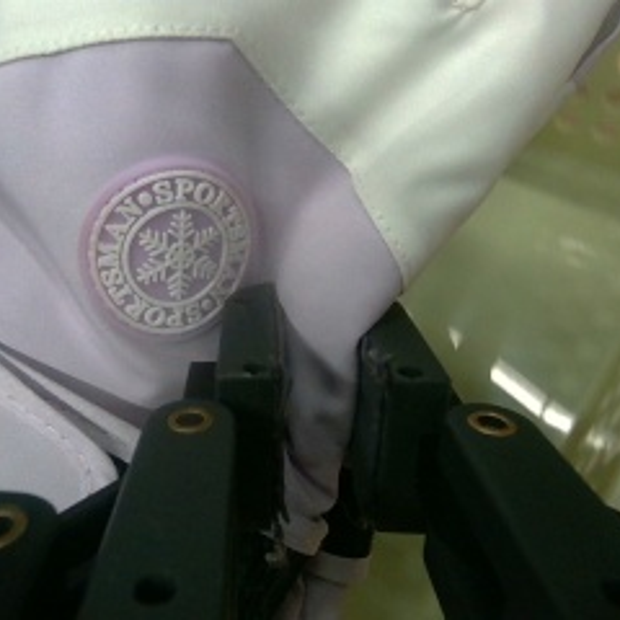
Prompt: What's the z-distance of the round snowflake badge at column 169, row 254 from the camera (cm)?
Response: ~8.5 centimeters

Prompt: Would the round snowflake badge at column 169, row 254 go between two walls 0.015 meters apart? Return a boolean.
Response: False

